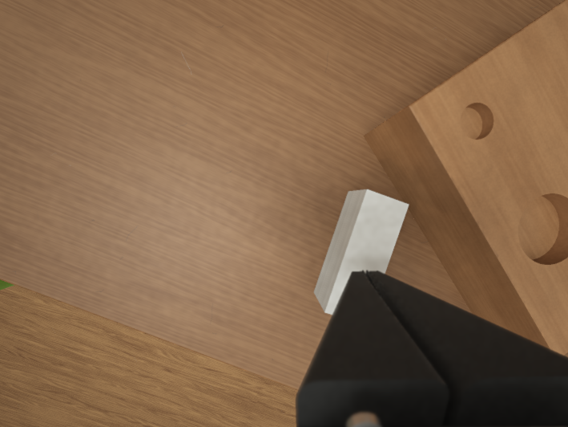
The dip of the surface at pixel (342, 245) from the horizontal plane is 90 deg.
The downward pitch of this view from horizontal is 85 deg.
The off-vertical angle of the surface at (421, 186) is 0 deg.
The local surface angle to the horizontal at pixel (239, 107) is 0 deg.
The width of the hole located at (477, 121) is 0.6 inches.
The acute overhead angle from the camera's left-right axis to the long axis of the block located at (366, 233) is 71 deg.
